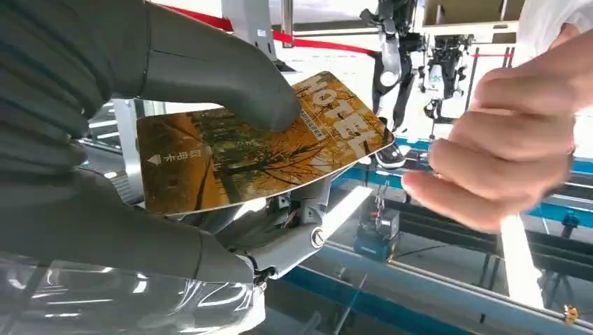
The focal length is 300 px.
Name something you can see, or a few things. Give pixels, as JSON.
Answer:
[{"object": "orange-brown hotel card", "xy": [259, 146]}]

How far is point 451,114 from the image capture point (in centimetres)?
699.9
